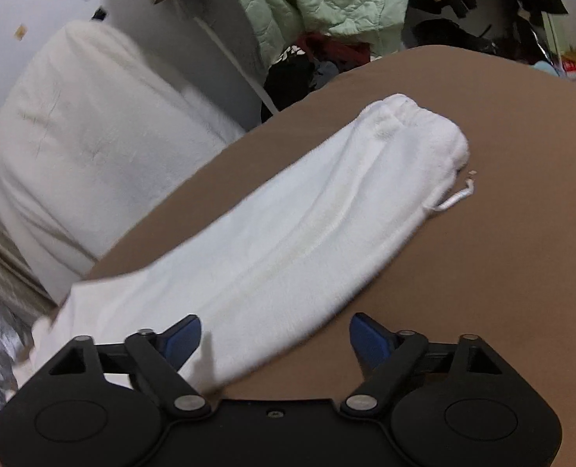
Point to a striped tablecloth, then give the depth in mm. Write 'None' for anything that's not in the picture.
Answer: None
Where in the image do you see a white garment, and how far from the camera (in mm)? Write 'None' for anything that's not in the picture.
Answer: x=83, y=138, 587 millimeters
How far away from the viewer does the table at x=493, y=255 sit (mm)? Write 'None' for anything that's not in the picture.
Answer: 119
